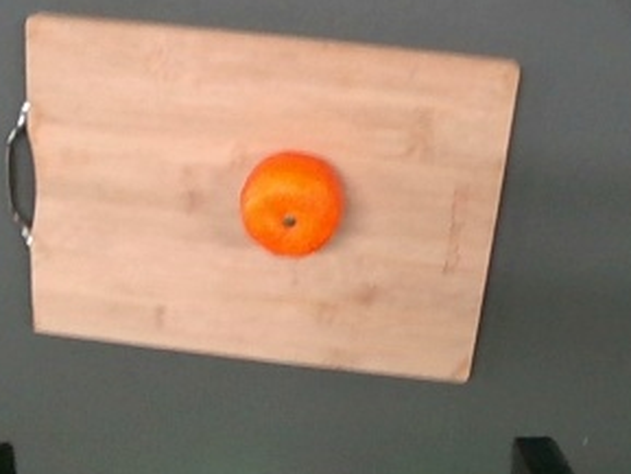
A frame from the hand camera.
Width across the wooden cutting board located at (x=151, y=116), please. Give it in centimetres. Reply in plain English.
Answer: The physical width of the wooden cutting board located at (x=151, y=116) comes out to 32.5 cm.
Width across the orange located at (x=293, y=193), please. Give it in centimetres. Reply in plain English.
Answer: The physical width of the orange located at (x=293, y=193) comes out to 6.4 cm.
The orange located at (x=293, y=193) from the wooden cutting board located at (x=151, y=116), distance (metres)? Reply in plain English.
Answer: The 3D distance between the orange located at (x=293, y=193) and the wooden cutting board located at (x=151, y=116) comes to 0.122 m.
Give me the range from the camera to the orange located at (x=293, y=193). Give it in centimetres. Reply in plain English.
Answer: The orange located at (x=293, y=193) has a depth from the camera of 53.4 cm.
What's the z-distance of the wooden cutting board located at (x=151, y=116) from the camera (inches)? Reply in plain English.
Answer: The wooden cutting board located at (x=151, y=116) sits 22.9 in from the camera.
